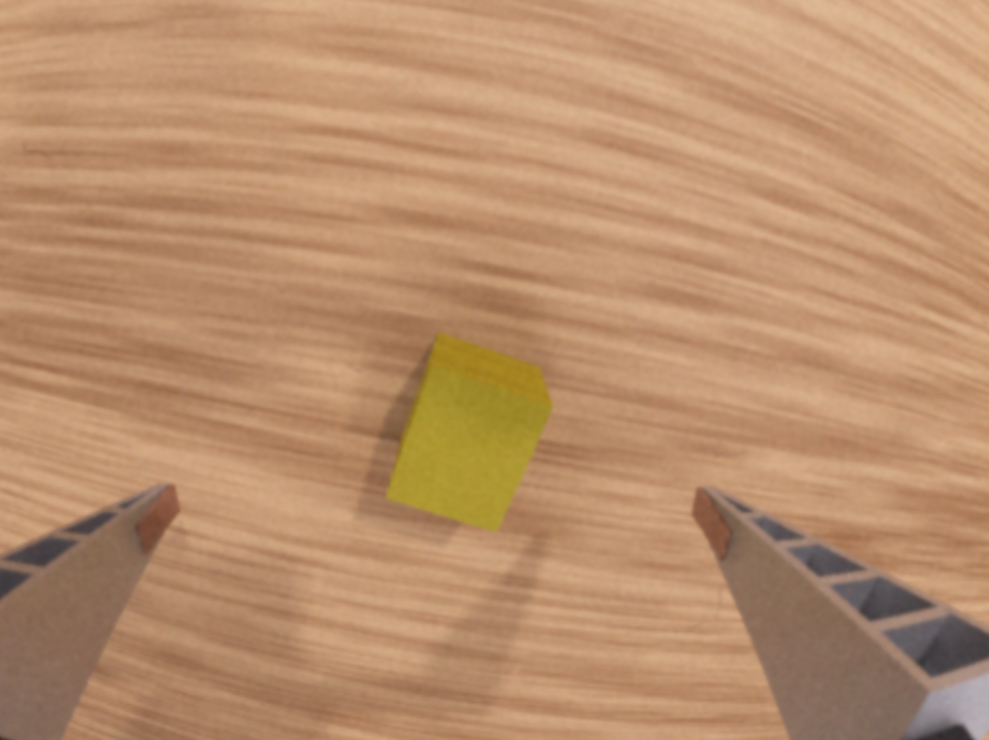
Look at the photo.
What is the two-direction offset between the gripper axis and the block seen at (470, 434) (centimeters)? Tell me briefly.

Move 0.8 cm to the right and 0.4 cm up.

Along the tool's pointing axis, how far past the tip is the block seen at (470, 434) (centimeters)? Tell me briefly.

Roughly 2.7 cm.

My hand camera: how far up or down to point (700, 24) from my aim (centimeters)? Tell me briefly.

About 11.1 cm up.

